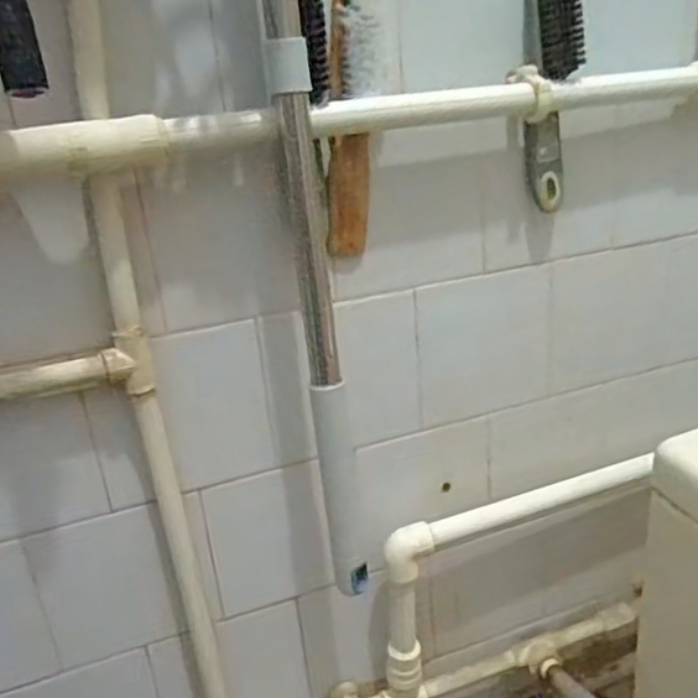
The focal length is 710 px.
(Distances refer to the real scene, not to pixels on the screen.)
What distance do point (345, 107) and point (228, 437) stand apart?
0.302m

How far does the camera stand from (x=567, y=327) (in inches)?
29.12

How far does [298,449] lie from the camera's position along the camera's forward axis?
662mm

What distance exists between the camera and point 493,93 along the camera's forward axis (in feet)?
1.939

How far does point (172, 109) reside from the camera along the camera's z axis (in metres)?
0.537

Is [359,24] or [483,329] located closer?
[359,24]

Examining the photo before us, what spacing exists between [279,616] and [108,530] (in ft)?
0.662

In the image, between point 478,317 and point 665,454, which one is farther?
point 478,317

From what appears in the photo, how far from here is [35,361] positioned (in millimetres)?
560

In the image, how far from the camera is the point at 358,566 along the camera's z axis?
0.628 m

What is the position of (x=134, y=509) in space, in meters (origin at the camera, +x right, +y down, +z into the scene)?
(-0.190, 0.142, 0.632)

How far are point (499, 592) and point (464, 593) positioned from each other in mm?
46

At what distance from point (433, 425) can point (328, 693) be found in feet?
1.058

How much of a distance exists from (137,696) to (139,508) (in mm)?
210

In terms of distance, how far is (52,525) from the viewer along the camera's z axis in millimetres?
609

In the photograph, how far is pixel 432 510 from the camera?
29.20 inches

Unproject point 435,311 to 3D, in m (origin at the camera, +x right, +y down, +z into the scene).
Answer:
(0.083, -0.036, 0.681)

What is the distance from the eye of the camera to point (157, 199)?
56.0cm

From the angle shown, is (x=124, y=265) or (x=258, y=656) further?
(x=258, y=656)

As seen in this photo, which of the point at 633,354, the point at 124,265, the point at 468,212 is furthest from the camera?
the point at 633,354

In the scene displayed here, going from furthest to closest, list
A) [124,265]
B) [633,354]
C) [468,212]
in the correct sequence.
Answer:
[633,354] → [468,212] → [124,265]

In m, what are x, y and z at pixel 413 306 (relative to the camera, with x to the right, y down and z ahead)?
(0.062, -0.040, 0.670)

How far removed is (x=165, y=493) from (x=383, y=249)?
28.5 centimetres
